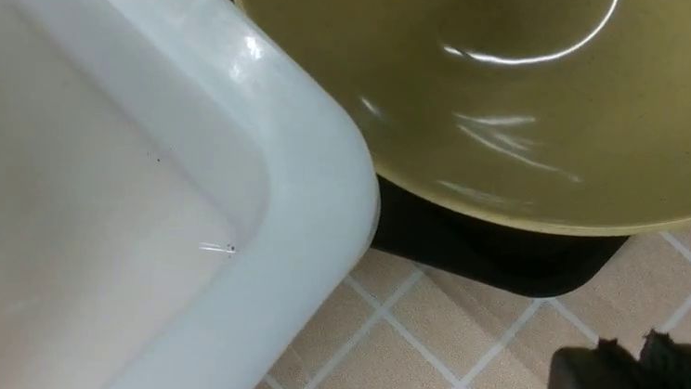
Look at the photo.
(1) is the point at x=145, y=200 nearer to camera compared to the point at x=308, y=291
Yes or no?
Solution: No.
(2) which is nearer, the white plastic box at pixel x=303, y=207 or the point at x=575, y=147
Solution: the white plastic box at pixel x=303, y=207
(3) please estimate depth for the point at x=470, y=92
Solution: It's roughly 0.318 m from the lens.
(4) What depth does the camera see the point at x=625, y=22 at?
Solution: The point at x=625, y=22 sits about 0.322 m away.
